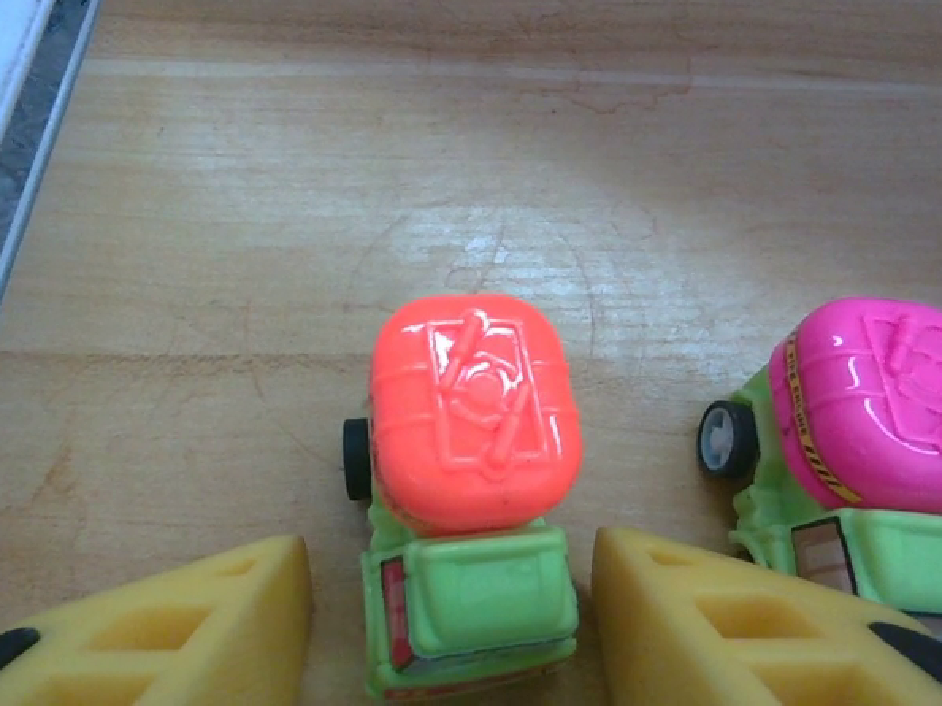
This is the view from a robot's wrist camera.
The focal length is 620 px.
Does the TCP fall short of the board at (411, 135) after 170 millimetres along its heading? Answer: No
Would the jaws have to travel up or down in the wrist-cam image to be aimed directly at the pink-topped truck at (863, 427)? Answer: Up
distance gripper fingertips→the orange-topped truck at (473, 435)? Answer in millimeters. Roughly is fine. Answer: Approx. 31 millimetres
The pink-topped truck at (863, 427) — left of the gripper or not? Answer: No
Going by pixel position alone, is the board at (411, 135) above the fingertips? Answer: Yes
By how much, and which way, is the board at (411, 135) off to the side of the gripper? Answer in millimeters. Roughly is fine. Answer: Left 8 millimetres
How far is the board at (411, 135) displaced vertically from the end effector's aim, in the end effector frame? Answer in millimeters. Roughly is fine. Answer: Up 52 millimetres
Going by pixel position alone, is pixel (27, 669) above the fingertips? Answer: No
